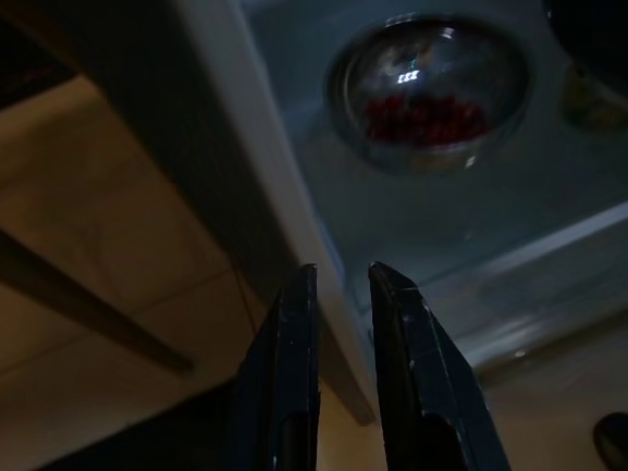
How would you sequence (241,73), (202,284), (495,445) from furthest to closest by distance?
(202,284), (241,73), (495,445)

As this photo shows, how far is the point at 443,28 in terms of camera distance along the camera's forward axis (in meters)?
0.37

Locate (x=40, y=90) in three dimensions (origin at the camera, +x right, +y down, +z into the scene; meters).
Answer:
(-0.578, -0.306, 0.914)

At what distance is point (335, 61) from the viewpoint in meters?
0.37

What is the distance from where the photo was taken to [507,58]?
1.179 feet

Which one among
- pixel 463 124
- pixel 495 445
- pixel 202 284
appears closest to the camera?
pixel 495 445

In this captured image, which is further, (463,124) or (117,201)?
(117,201)

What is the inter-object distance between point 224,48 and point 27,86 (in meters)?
1.00

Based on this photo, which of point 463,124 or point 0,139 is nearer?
point 463,124

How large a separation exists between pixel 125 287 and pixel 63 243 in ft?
0.50

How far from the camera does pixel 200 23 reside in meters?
0.10

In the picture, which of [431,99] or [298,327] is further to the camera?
[431,99]

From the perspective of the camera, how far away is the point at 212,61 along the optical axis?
4.26 inches

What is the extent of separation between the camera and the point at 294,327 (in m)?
0.08

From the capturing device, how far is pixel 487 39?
0.36 metres

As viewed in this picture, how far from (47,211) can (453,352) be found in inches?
36.23

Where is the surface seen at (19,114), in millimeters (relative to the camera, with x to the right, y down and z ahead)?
(-614, -251, 899)

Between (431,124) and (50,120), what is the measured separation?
83.9 centimetres

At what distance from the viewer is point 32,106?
906 millimetres

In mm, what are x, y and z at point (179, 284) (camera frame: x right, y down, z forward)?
(-243, 88, 784)

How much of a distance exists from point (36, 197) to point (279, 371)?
0.93 meters

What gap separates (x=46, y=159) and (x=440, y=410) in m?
0.98

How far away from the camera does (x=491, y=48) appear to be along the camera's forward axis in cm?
36.5
